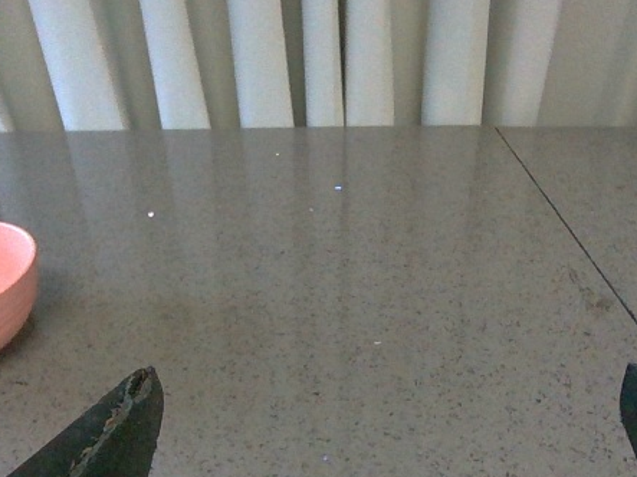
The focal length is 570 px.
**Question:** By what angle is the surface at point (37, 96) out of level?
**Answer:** About 90 degrees

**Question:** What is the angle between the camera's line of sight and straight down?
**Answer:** About 61 degrees

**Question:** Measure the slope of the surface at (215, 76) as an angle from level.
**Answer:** About 88 degrees

